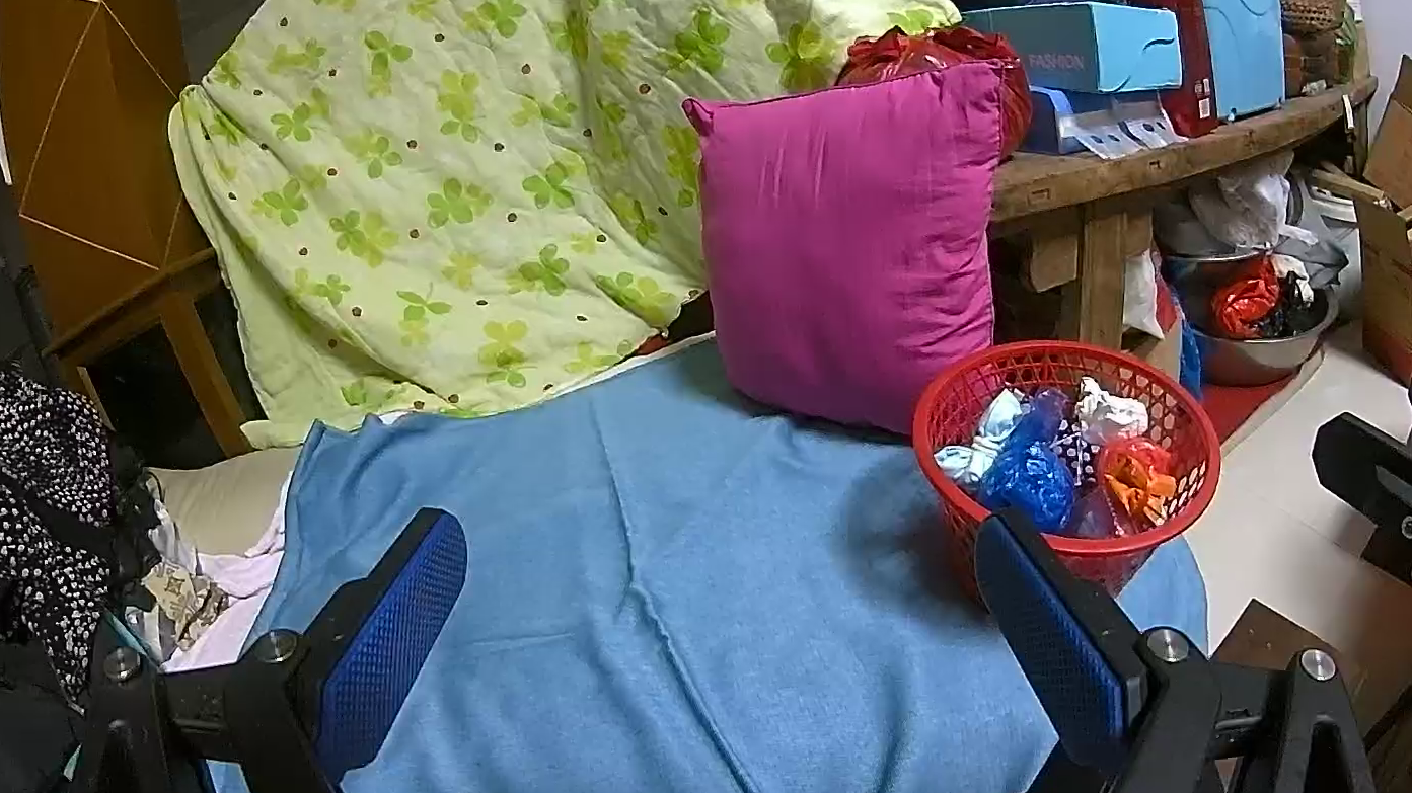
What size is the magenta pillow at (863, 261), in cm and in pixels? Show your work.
True size ≈ 34.5 cm
Edge pixels: (840, 87), (886, 428)
Size in the image = √((886 − 840)² + (428 − 87)²) = 344 px
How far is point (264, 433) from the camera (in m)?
0.89
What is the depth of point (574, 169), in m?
1.15
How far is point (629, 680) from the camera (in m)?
0.43
